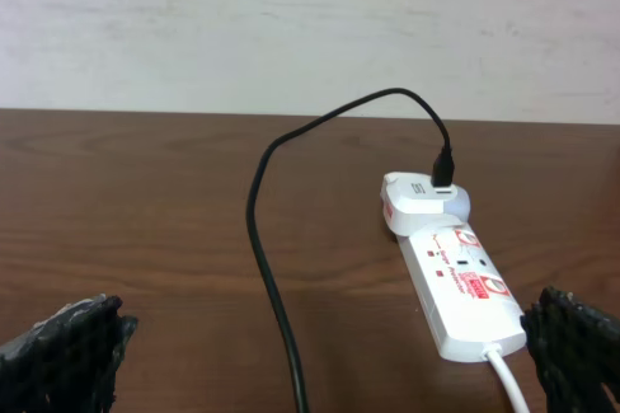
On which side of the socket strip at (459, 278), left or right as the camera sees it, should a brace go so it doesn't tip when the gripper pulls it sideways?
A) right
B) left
B)
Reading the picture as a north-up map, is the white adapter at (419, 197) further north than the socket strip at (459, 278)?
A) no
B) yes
B)
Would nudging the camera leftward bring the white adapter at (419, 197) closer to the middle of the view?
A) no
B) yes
A)
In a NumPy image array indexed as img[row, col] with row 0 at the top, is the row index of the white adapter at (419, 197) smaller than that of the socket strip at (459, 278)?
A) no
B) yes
B)
